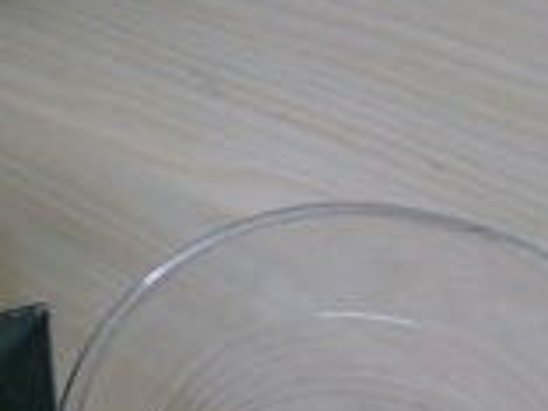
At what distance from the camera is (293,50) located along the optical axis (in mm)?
296

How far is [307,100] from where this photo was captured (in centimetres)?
27.6

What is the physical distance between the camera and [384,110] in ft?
0.888

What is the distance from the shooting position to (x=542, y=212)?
235 mm

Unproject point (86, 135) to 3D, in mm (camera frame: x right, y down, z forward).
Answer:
(-64, -23, 266)

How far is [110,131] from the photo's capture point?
0.874ft

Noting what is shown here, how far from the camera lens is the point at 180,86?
283mm

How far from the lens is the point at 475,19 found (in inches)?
12.13

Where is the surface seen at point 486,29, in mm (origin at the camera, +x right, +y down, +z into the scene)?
(83, -67, 303)

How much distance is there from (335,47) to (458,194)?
0.086 m

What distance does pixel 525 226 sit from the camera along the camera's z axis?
231 millimetres

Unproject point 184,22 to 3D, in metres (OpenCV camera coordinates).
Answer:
(-0.035, -0.071, 0.311)

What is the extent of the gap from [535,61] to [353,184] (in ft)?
0.314

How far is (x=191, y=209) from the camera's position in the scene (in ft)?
0.787
